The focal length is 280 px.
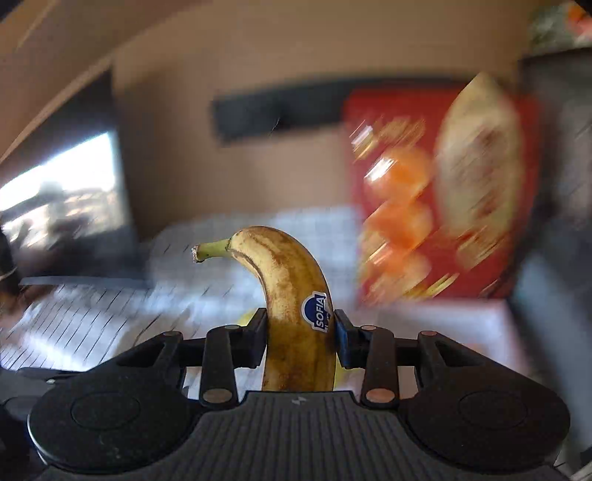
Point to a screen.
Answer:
(63,196)

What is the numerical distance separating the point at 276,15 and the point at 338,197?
0.331m

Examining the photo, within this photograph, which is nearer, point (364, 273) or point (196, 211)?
point (364, 273)

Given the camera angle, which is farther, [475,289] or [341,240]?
[341,240]

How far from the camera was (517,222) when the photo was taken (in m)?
0.290

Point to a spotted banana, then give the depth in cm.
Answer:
(292,307), 12.0 cm

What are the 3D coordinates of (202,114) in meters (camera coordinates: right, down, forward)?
(-0.172, -0.240, 0.425)

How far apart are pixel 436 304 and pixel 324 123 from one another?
0.315 meters

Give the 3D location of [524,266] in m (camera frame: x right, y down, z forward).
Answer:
(0.346, 0.025, 0.321)

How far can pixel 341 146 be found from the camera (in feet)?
1.372

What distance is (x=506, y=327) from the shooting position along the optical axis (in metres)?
0.272

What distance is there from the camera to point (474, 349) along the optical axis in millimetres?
331

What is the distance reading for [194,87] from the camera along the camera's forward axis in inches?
15.76

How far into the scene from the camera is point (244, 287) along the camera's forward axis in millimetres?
492

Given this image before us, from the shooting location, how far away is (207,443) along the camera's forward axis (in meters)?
0.042

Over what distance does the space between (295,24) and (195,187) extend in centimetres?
34.6

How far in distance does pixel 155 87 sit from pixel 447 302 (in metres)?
0.623

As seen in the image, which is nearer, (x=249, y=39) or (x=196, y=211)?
(x=249, y=39)

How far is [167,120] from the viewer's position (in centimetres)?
43.7
